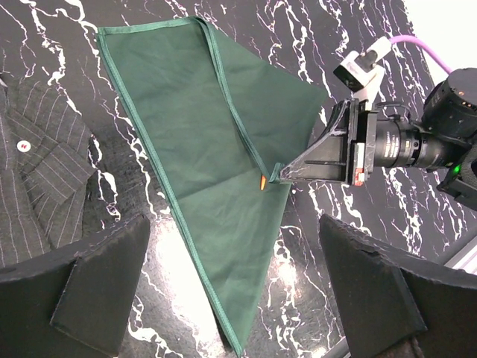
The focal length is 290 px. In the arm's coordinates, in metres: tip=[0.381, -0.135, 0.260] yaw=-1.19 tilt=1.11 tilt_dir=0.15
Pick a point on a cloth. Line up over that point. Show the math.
Cloth: at (219, 117)
Where the gripper would land: (152, 230)
Gap right in the picture ≈ 0.084 m
Gap up in the picture ≈ 0.167 m
Picture right, in the arm's axes = (cos(yaw), sin(yaw)) = (cos(-1.19), sin(-1.19)) = (0.372, -0.928)
Picture up, in the arm's axes = (-sin(yaw), cos(yaw)) = (0.928, 0.372)
Move = gap right * picture right + gap up * picture up = 0.084 * (0.372, -0.928) + 0.167 * (0.928, 0.372) = (0.186, -0.016) m
Target = tip + move = (0.381, -0.135) + (0.186, -0.016) = (0.567, -0.151) m
Distance to move = sqrt(0.186^2 + (-0.016)^2) = 0.187 m
Already lined up (within 0.02 m)? 0.187 >= 0.02, so no
